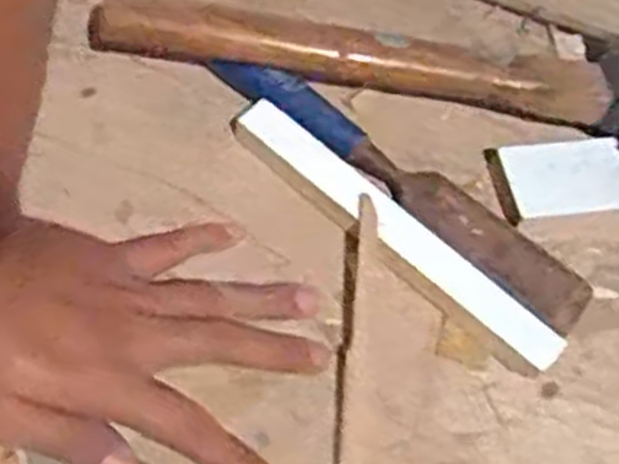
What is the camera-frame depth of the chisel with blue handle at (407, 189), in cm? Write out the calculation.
Edges: (245, 63), (582, 314)
Actual size parallel to the image plane ≈ 22.8 cm
Size in pixels = √((582 - 245)² + (314 - 63)²) = 420 px
Focal length ≈ 970 px
Distance = focal length × actual size / size in pixels = 970 × 22.8 / 420 = 52.7 cm
